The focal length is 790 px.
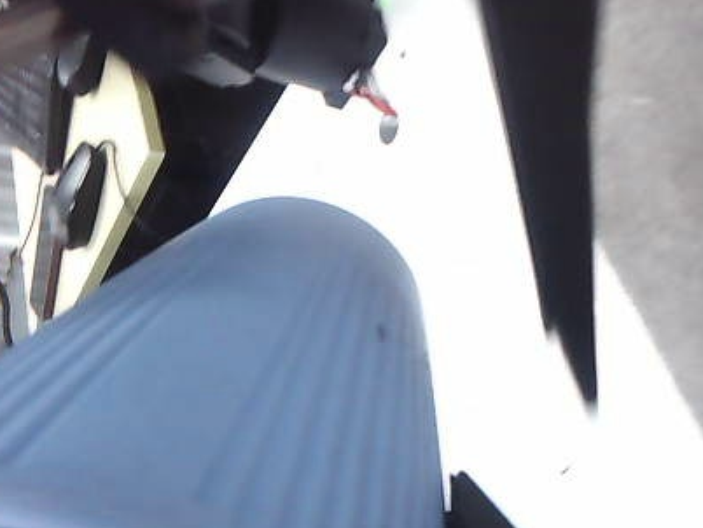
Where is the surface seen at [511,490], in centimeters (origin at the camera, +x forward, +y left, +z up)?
(31.7, -6.6, -9.3)

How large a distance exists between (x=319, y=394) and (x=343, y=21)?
0.35 meters

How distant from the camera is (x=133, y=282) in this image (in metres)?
0.12

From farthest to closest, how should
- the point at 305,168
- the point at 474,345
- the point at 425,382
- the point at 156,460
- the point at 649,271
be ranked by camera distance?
the point at 305,168 → the point at 474,345 → the point at 649,271 → the point at 425,382 → the point at 156,460

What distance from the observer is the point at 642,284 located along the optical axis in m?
0.27

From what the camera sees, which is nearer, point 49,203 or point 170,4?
point 170,4

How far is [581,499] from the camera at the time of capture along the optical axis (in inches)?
11.26

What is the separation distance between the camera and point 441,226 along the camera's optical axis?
37.5cm

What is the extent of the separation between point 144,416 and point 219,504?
14 millimetres

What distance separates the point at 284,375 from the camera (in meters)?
0.10

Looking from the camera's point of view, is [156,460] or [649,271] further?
[649,271]

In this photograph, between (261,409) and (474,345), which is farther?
(474,345)

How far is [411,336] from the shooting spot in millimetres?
126

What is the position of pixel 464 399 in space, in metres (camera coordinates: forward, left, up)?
(0.347, -0.050, -0.060)

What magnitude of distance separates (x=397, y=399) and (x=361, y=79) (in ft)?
1.18

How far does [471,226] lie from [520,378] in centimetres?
7.6

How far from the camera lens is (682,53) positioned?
27.0cm

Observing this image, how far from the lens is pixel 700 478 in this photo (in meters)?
0.25

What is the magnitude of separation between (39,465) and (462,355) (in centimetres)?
29.1

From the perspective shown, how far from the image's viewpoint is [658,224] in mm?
271

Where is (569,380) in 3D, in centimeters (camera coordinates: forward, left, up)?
(29.7, -8.4, -4.5)

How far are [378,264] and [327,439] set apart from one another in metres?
0.05

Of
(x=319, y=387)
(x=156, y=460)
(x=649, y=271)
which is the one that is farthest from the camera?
(x=649, y=271)
